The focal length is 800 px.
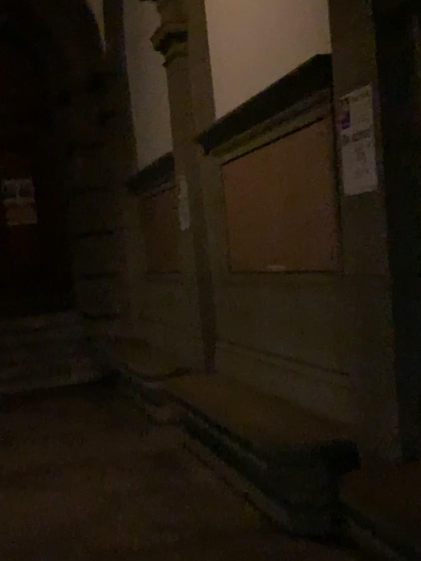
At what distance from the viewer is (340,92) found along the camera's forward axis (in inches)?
139

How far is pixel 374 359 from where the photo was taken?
3.70 metres

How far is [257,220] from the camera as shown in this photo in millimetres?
4979

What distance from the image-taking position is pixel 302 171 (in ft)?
14.7

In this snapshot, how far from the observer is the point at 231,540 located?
3.87 m

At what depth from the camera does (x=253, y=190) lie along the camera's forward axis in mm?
4963

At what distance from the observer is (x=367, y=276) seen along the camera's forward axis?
3.70 meters
